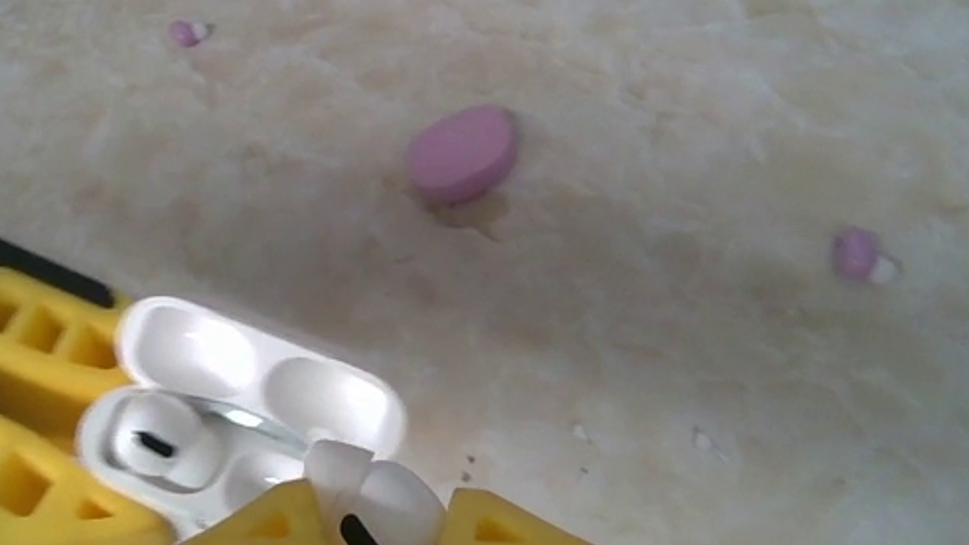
Query: Which of the pink disc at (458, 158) or the seated earbud at (160, 439) would throw a shadow covering less area if both stood equally far from a single light?
Result: the seated earbud
Query: With y measured downward from the top of the image, whose center has the higher y number, the pink disc or the tiny whitish curved plastic earbud at (385, 518)?
Result: the tiny whitish curved plastic earbud
Query: Which has less clearance from the photo's bottom edge, the pink disc or the tiny whitish curved plastic earbud at (385, 518)?
Result: the tiny whitish curved plastic earbud
Query: Does the seated earbud at (160, 439) need a bigger clear spot on the shelf than the pink disc before the robot sets it down?
Result: no
Query: To push the seated earbud at (160, 439) closer to the tiny whitish curved plastic earbud at (385, 518), which way in the camera image should the gripper shove it, right or left?
Result: right
Query: Suppose a sound pulse were emitted from the camera. Which would it hit later, the pink disc or the seated earbud at (160, 439)?
Result: the pink disc
